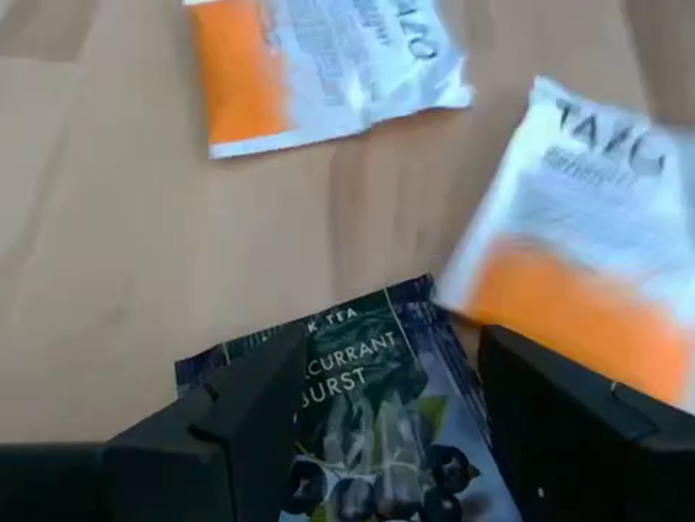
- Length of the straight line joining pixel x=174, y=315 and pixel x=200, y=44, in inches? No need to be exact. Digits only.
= 4
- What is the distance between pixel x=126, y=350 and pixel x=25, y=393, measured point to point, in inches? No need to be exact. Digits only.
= 1
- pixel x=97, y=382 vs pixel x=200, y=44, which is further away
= pixel x=200, y=44
